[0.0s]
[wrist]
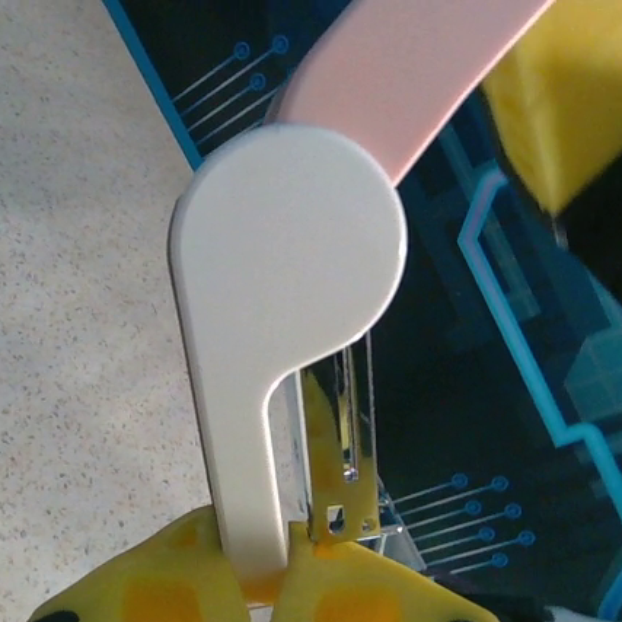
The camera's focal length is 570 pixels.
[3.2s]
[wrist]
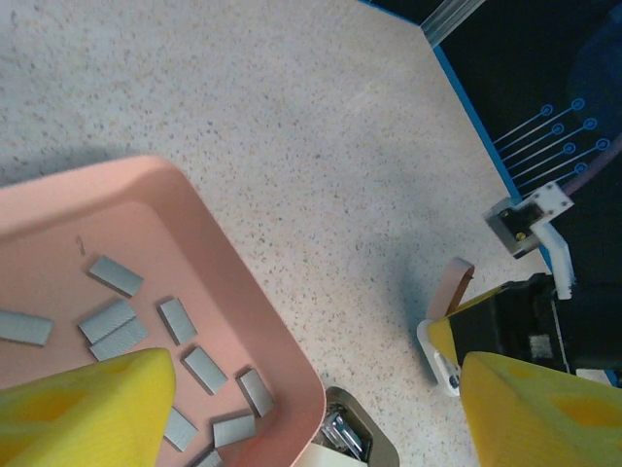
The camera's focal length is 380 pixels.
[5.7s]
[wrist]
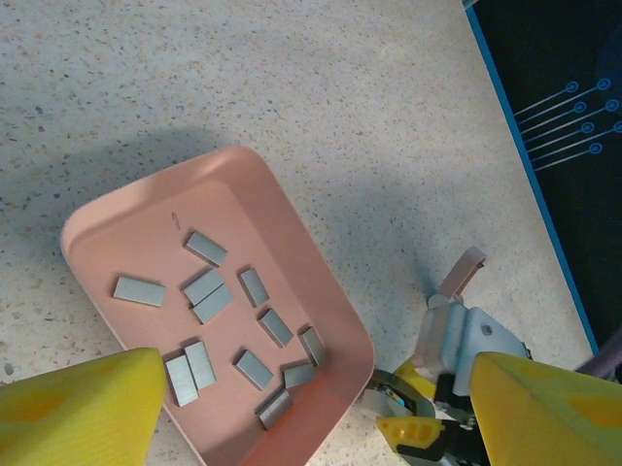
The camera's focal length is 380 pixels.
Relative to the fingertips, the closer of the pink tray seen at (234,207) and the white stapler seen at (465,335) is the white stapler.
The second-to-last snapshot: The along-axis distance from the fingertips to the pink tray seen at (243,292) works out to 12 cm.
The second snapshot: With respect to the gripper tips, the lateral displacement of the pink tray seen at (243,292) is 4 cm left.
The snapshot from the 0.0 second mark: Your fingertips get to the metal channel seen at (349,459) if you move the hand 1 cm right, 2 cm up and 0 cm back.
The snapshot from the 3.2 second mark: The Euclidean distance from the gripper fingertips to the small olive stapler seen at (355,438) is 18 cm.
